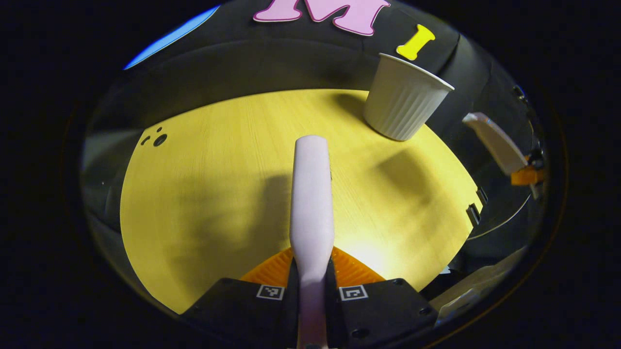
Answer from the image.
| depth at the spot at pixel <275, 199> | 25 cm |
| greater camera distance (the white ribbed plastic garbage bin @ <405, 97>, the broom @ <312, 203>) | The white ribbed plastic garbage bin |
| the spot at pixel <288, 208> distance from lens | 24 cm |
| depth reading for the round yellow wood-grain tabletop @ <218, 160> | 27 cm |
